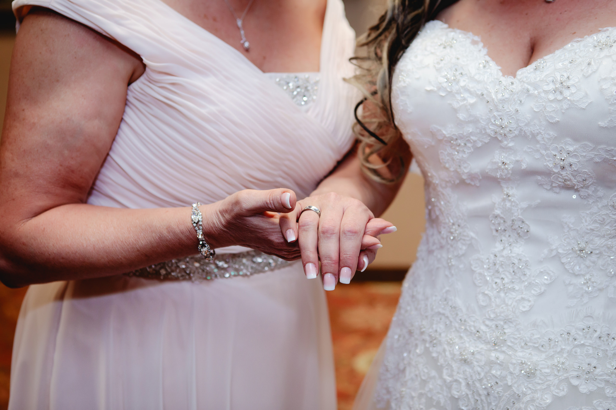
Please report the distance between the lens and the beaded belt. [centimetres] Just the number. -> 69.8
